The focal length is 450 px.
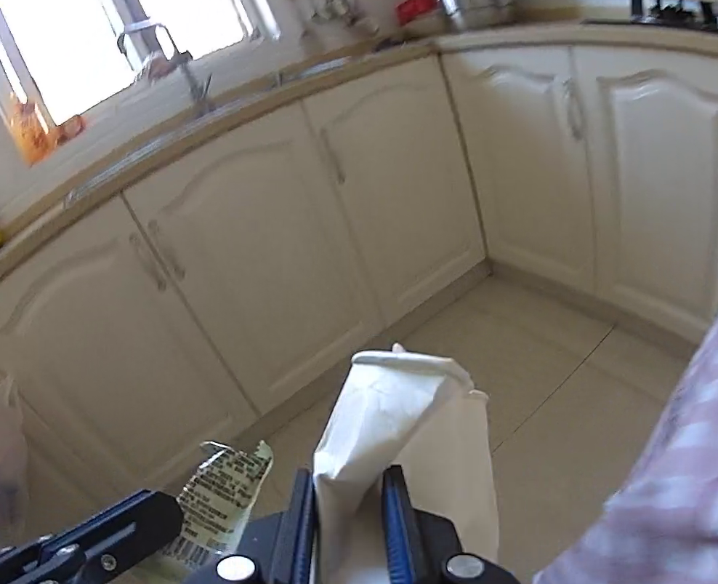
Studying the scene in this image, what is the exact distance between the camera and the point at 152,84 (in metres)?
1.21

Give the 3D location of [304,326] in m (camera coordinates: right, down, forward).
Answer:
(-0.135, 0.086, 1.112)

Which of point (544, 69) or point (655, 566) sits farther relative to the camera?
point (544, 69)

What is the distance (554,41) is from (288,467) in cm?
117.5

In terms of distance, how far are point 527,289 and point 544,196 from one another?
355 mm

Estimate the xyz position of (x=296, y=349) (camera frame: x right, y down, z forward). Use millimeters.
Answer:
(-159, 144, 1120)

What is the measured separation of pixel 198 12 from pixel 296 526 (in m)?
1.79

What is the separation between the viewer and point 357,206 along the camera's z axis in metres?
1.09

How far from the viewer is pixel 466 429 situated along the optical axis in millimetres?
133

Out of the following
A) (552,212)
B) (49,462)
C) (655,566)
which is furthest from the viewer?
(552,212)

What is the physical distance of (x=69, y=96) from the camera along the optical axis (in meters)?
1.17

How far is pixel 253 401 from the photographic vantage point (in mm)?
1090

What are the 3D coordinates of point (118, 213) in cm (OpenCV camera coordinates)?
(-46.2, -17.0, 77.9)

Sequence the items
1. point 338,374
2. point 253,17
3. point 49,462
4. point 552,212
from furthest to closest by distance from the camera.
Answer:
point 253,17, point 338,374, point 552,212, point 49,462

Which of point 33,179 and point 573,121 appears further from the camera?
point 33,179

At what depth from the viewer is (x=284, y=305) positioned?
1.06 metres

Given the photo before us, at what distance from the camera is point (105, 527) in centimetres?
11.4

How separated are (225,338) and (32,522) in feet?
2.35

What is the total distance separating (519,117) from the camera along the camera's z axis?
100.1cm

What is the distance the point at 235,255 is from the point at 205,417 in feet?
1.33

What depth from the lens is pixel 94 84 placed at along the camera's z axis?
1214 millimetres

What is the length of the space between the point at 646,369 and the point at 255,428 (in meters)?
1.02

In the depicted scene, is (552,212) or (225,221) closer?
(225,221)
